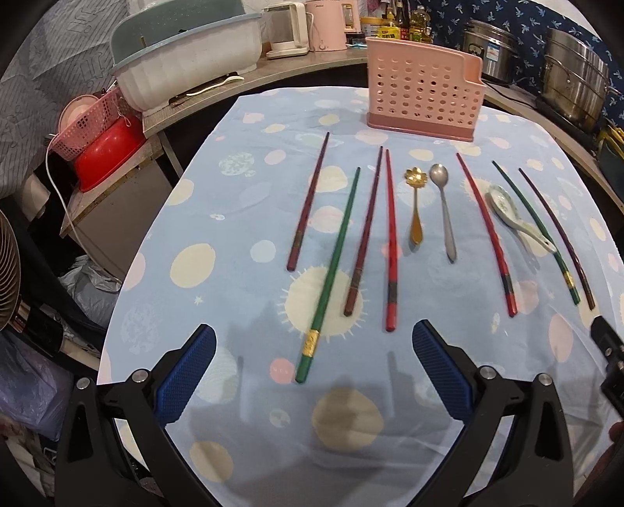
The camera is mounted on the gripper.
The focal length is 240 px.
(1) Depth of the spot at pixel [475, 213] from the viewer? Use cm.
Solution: 22.1 centimeters or so.
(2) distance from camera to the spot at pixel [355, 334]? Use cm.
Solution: Close to 16.9 centimeters.
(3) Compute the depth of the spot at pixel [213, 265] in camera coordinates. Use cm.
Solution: Roughly 21.9 centimeters from the viewpoint.
